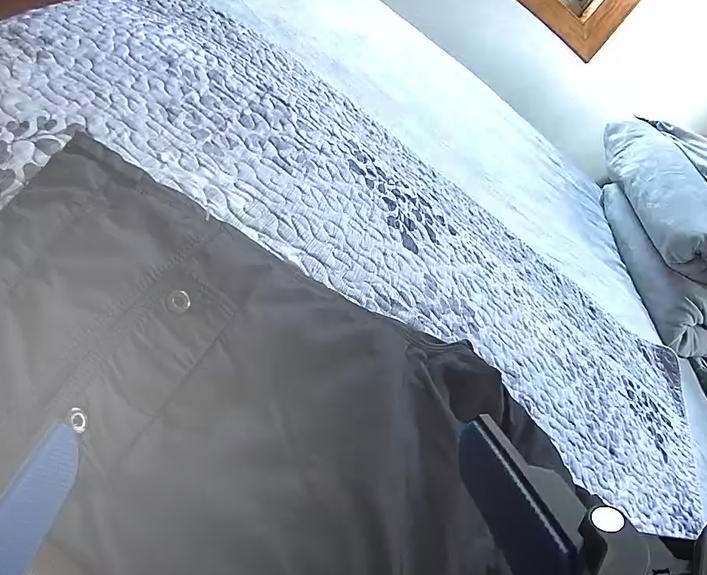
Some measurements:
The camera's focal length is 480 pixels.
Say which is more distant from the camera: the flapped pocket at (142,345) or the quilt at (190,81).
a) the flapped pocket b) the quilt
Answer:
b) the quilt
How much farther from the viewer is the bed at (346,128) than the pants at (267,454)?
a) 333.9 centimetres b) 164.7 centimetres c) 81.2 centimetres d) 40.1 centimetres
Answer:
d) 40.1 centimetres
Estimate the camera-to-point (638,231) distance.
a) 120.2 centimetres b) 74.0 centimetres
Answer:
a) 120.2 centimetres
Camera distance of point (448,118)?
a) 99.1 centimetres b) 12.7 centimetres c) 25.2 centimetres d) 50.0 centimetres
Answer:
a) 99.1 centimetres
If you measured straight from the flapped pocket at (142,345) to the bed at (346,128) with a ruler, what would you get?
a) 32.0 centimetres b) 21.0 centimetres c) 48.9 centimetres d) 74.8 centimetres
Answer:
c) 48.9 centimetres
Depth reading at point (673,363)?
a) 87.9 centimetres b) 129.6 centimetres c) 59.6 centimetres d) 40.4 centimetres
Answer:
a) 87.9 centimetres
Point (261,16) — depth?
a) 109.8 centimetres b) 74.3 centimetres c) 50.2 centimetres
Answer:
b) 74.3 centimetres
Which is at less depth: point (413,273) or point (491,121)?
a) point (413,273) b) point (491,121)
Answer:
a) point (413,273)
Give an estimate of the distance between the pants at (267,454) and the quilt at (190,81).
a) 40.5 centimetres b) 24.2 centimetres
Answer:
a) 40.5 centimetres
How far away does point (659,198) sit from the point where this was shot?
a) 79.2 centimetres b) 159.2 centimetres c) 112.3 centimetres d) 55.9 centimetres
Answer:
c) 112.3 centimetres
